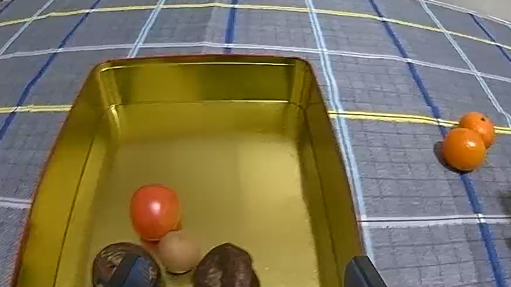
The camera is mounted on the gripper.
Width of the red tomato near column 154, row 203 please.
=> Somewhere near 1.2 in.
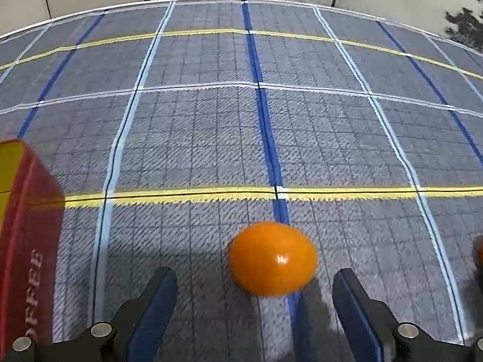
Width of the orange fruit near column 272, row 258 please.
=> Somewhere near 1.6 in.
